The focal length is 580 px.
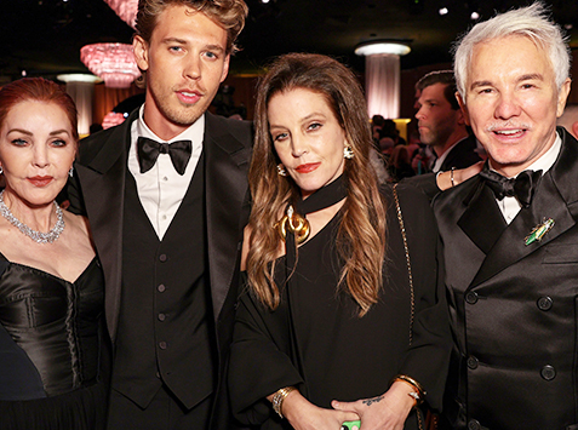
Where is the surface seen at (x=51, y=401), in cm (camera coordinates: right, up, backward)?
(-73, -58, -176)

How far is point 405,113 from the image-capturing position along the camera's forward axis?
1593 cm

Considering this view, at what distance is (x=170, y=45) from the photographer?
196 centimetres

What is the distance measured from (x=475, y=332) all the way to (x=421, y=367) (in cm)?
18

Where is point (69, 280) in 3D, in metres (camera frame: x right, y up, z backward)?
(-0.71, -0.21, -1.84)

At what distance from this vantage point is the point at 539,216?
1.56m

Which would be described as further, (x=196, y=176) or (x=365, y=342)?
(x=196, y=176)

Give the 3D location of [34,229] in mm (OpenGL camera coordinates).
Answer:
(-838, -48, -1880)

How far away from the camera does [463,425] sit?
1615mm

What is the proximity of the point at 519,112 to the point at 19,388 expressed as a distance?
5.43 ft

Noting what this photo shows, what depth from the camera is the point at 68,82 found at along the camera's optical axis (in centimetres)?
1721

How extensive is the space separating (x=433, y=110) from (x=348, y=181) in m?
2.80

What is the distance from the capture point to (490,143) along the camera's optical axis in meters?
1.61

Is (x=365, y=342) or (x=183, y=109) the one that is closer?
(x=365, y=342)

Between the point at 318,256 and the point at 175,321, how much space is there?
0.54 m

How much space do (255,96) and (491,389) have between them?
1.16 m

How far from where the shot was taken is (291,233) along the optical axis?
70.0 inches

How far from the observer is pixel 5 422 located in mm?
1686

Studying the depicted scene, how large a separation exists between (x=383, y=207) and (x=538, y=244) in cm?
44

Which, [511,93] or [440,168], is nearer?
[511,93]

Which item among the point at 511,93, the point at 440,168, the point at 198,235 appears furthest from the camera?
the point at 440,168

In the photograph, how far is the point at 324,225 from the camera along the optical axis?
5.84ft

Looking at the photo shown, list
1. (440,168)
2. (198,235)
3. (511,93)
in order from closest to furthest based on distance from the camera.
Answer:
(511,93), (198,235), (440,168)
